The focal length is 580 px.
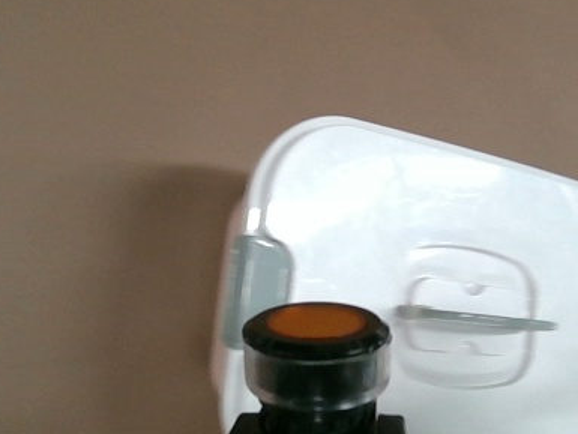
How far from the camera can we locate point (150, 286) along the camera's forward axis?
46.5 centimetres

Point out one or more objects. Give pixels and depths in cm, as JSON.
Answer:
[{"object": "switch", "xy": [316, 371], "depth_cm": 12.6}, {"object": "box", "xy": [500, 227], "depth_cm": 40.6}]

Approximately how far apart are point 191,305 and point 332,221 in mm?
170

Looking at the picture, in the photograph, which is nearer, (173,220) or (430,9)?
(173,220)

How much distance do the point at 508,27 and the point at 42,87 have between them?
1.531ft

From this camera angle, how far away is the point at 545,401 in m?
0.406

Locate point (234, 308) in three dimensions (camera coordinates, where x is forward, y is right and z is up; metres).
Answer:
(0.333, -0.030, -0.052)

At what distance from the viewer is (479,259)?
15.65 inches

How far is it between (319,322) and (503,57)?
55.9cm

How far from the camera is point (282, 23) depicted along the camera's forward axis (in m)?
0.527

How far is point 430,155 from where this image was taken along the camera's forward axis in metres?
0.387

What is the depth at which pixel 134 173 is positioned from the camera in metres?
0.469

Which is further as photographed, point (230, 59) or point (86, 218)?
point (230, 59)

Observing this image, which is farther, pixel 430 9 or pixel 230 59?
pixel 430 9

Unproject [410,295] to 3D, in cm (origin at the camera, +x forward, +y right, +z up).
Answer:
(37.5, 8.0, -5.1)

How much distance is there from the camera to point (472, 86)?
59.8 centimetres

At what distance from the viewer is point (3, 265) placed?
432 millimetres

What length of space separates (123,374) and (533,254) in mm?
322
